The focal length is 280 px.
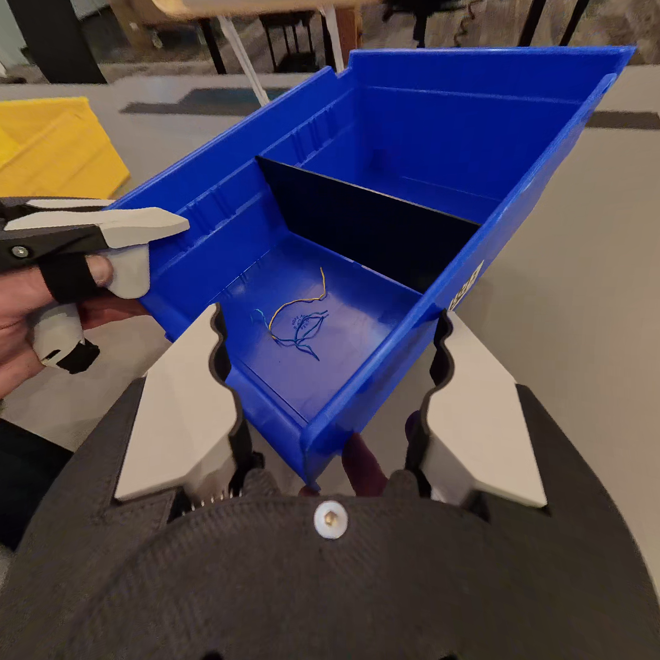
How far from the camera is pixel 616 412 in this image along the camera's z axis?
8.08 inches

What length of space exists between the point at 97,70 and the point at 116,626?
146.2cm

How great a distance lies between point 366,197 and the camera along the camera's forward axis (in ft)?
0.594

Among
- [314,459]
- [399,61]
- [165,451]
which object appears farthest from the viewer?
[399,61]

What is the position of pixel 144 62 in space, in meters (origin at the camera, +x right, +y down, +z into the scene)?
(-1.936, -2.795, 2.896)

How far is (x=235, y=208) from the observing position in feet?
0.776

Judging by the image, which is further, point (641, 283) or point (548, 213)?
point (548, 213)

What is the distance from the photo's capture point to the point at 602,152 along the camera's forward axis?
0.350m

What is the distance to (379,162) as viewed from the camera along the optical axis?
30.3cm

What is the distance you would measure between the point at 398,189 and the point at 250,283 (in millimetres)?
179

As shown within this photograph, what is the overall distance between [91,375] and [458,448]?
34.6 centimetres

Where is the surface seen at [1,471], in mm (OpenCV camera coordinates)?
(-285, 123, 241)

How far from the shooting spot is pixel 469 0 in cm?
149.1

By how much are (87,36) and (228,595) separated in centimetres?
627.4

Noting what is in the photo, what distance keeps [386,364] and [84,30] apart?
6541 mm

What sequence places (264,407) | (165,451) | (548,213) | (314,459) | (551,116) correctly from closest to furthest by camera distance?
(165,451)
(314,459)
(264,407)
(551,116)
(548,213)

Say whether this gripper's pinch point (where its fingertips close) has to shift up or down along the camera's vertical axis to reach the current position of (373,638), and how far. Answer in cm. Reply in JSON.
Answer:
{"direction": "down", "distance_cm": 5.7}

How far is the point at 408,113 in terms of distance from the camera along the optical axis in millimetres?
252

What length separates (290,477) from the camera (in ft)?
0.694

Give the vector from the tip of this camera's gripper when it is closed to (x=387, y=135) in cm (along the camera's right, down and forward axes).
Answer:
(5.8, -18.0, 12.5)

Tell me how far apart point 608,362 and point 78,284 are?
1.267ft

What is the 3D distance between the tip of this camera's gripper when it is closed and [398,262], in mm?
80

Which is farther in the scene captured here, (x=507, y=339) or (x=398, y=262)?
(x=507, y=339)

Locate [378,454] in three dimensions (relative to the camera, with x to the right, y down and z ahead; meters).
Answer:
(0.037, 0.095, 0.212)

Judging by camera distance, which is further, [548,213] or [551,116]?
[548,213]

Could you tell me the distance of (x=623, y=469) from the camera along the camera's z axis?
0.617ft

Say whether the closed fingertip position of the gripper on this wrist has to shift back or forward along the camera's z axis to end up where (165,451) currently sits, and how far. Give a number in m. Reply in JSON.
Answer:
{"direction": "back", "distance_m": 0.088}
